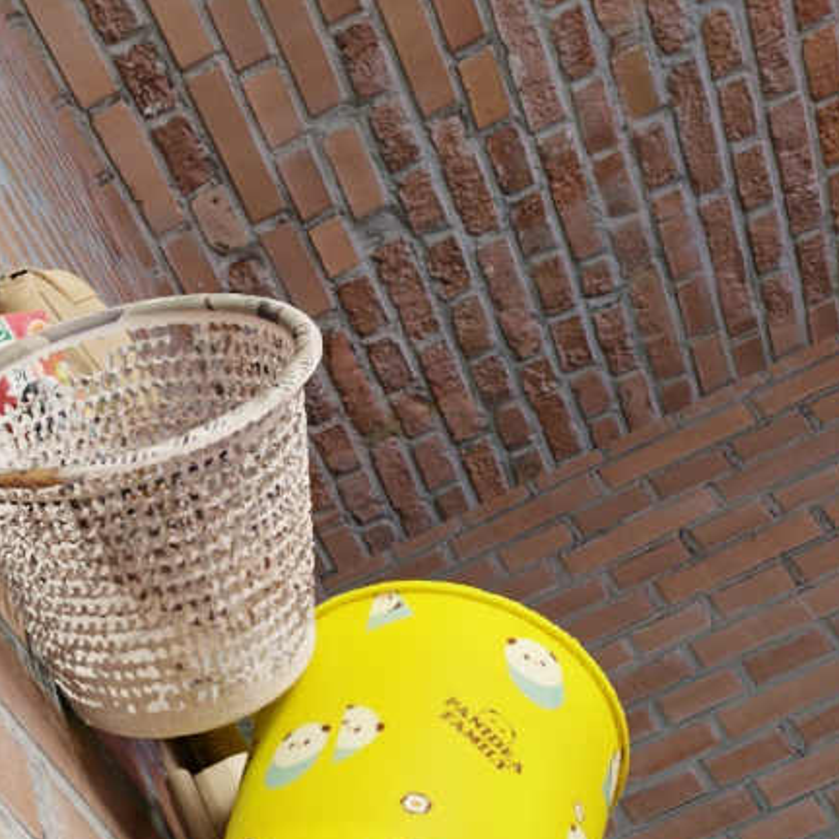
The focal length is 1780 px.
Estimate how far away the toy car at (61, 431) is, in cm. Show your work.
Edge pixels: (55, 377), (55, 487)
True span ≈ 6.7 cm
Apparent span = 487 - 377 = 110 px
Distance from the camera = focal length × true span / apparent span = 1780 × 6.7 / 110 = 108.4 cm
